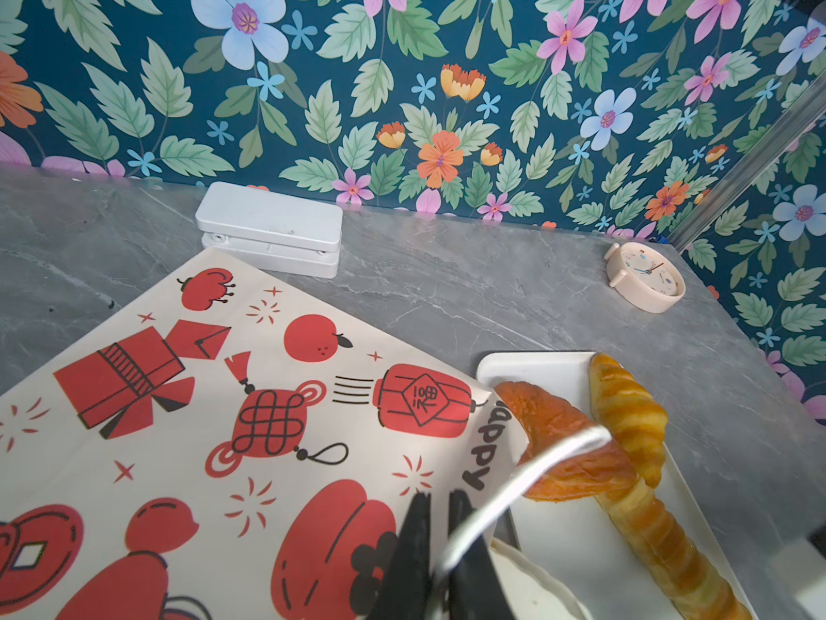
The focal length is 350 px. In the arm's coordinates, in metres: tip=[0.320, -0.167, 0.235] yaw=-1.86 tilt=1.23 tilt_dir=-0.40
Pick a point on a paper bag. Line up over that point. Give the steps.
Paper bag: pixel (234, 402)
Spot straight below the gripper: (349, 605)
Offset right in the picture ≈ -0.100 m
Offset up in the picture ≈ 0.092 m
Picture right, in the arm's axes = (cos(yaw), sin(yaw)) = (cos(-1.86), sin(-1.86)) = (-0.285, -0.958)
Picture up, in the arm's axes = (-sin(yaw), cos(yaw)) = (0.958, -0.285)
Move = offset right × picture right + offset up × picture up = -0.100 × (-0.285, -0.958) + 0.092 × (0.958, -0.285) = (0.117, 0.070) m
Target = tip + move = (0.320, -0.167) + (0.117, 0.070) = (0.437, -0.097) m
Distance to move = √(0.117² + 0.070²) = 0.136 m
Lined up to begin with (within 0.02 m)? 0.136 ≥ 0.02, so no
